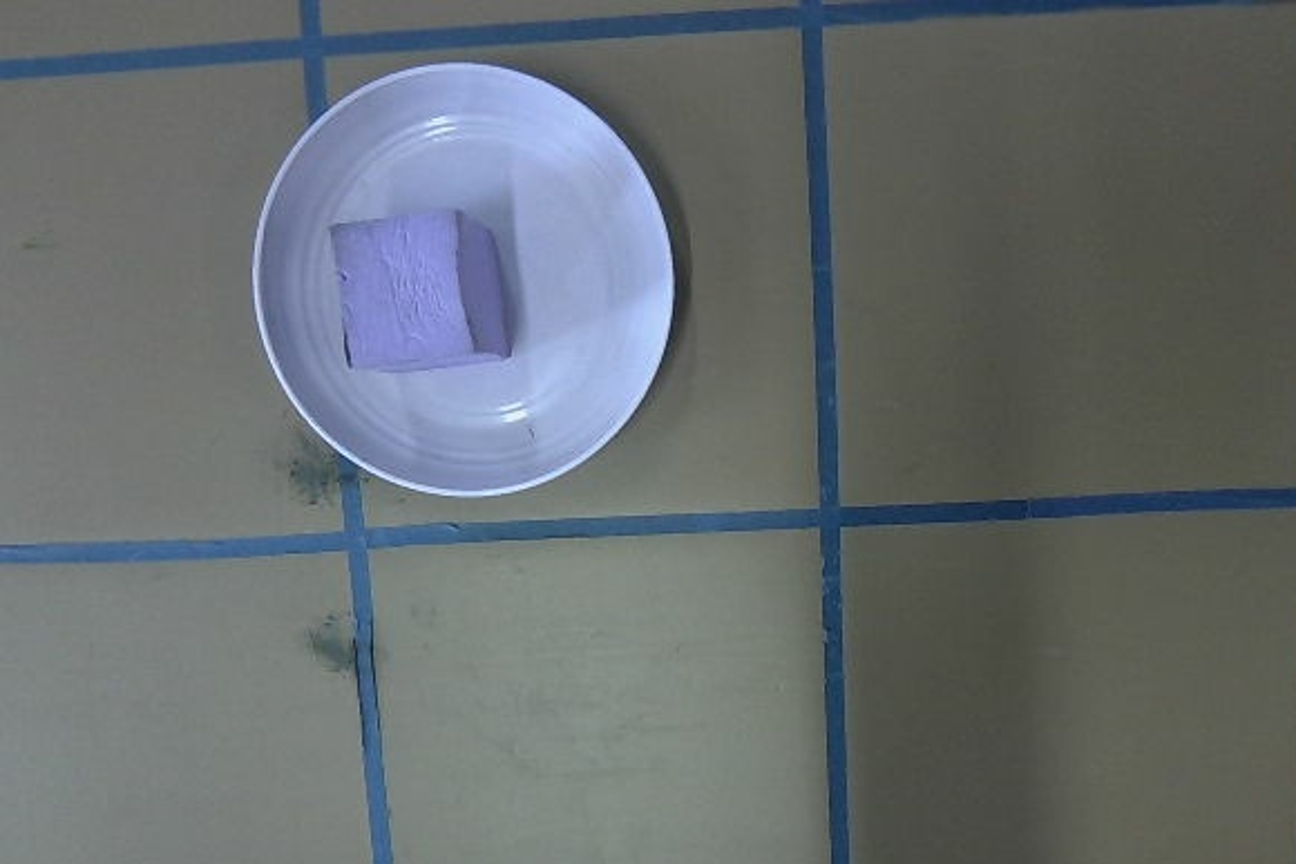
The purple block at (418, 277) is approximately 7.3 cm in width.
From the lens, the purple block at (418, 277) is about 44.8 cm away.
